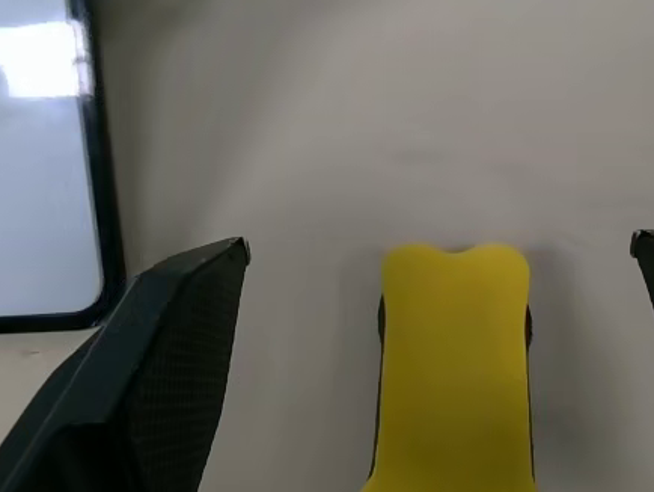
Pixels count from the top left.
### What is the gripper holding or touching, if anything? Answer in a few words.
Nothing

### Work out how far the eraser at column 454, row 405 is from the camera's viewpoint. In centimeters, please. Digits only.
11.4

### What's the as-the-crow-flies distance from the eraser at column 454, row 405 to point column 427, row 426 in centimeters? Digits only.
0.7

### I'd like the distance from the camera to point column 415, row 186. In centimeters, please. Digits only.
14.3

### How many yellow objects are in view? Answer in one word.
One

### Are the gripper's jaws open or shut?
The gripper's jaws are open.

